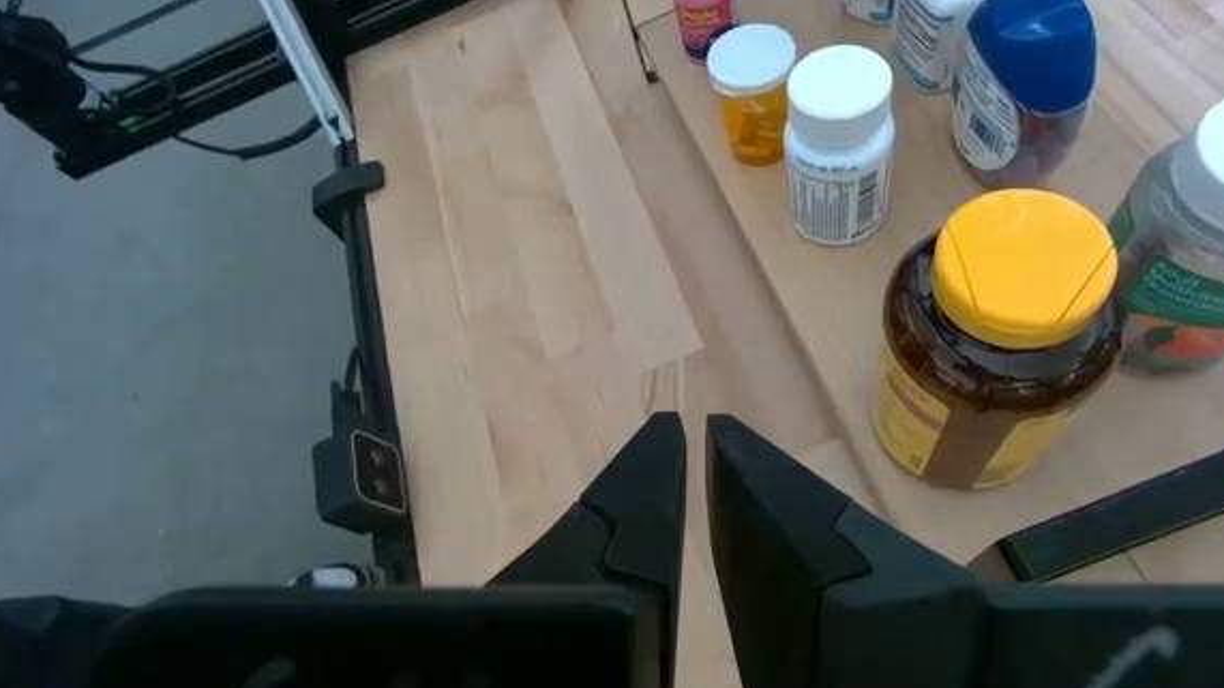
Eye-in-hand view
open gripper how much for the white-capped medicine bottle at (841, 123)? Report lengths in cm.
Maybe 4.6 cm.
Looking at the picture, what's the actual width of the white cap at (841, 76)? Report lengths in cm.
It measures about 4.0 cm.
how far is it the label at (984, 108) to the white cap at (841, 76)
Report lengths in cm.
My estimate is 8.2 cm.
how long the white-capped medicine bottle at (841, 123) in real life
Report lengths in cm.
Roughly 9.5 cm at its longest.
